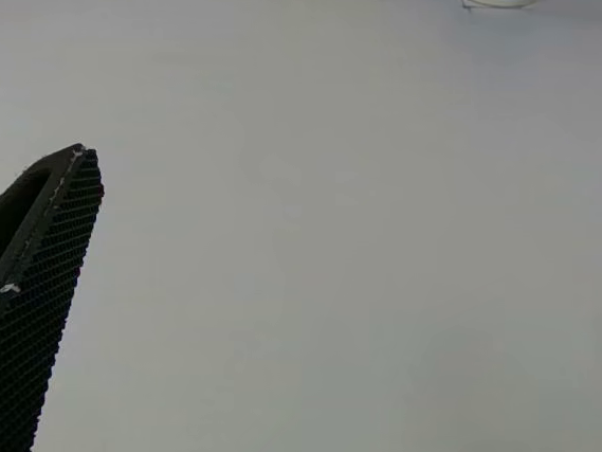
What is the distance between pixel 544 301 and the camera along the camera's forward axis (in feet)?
0.928

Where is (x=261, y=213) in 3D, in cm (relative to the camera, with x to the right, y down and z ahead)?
(-1.8, -0.6, 31.9)

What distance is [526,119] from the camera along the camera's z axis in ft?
1.259

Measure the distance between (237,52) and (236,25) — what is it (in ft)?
0.123

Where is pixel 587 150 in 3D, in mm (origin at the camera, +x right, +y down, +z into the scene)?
(152, -40, 362)

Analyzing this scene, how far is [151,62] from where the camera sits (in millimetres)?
419

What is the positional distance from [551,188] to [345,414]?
0.166 metres

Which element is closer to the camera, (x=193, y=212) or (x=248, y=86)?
(x=193, y=212)

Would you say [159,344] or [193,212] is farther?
[193,212]

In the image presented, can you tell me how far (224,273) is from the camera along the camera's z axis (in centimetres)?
29.0

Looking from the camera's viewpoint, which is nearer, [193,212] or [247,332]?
[247,332]

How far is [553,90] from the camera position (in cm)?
40.8

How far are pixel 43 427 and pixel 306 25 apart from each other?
317mm

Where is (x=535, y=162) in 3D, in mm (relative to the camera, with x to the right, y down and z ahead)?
(121, -33, 353)

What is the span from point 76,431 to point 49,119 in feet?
0.644

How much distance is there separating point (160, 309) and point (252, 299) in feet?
0.120

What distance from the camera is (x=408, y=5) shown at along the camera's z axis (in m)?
0.489

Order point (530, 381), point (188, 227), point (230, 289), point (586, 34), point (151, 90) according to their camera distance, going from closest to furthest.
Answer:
1. point (530, 381)
2. point (230, 289)
3. point (188, 227)
4. point (151, 90)
5. point (586, 34)

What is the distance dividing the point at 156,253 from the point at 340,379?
99 mm

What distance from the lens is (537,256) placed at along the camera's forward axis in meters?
0.302

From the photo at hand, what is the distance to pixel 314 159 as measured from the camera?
0.351 meters

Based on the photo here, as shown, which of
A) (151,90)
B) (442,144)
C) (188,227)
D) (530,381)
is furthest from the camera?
(151,90)

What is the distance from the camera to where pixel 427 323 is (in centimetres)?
27.3
